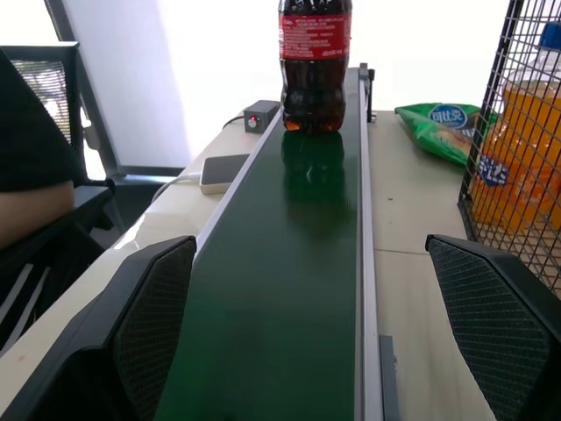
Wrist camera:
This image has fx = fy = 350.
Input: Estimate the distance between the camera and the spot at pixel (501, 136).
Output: The depth is 10.5 inches.
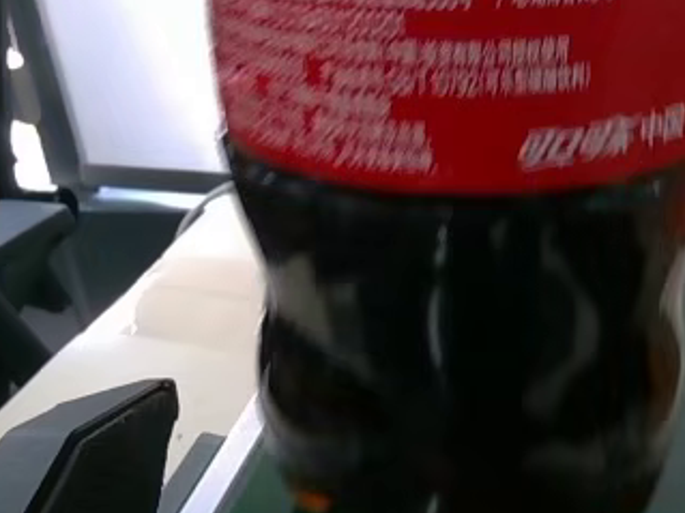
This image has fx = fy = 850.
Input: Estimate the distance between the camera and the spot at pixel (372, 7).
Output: The depth is 3.0 inches.
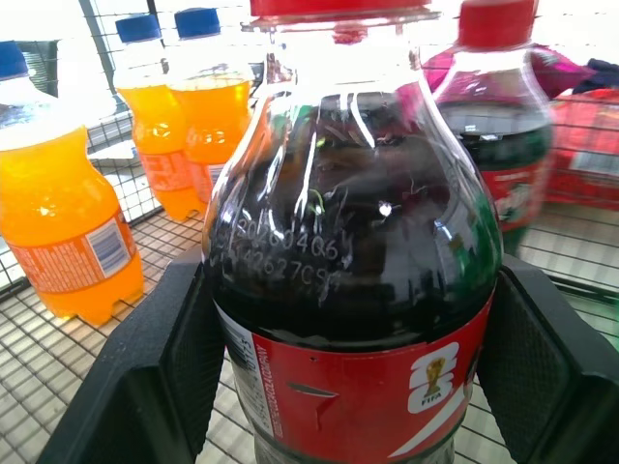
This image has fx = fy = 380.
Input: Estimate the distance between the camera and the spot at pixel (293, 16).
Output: The depth is 2.3 inches.
